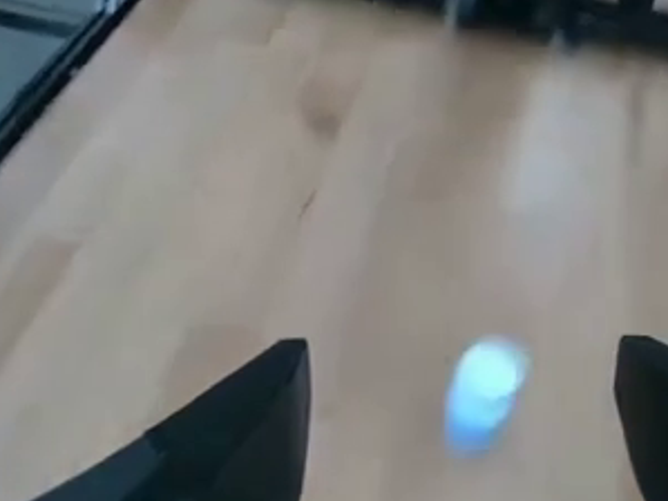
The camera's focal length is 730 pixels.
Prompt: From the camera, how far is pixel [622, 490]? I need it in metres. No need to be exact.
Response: Approx. 0.40 m.

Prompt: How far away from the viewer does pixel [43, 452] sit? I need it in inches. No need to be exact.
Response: Approx. 16 in.

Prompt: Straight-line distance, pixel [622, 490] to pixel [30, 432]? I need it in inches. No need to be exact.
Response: Approx. 13 in.

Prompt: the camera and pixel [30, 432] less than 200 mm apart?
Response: No.

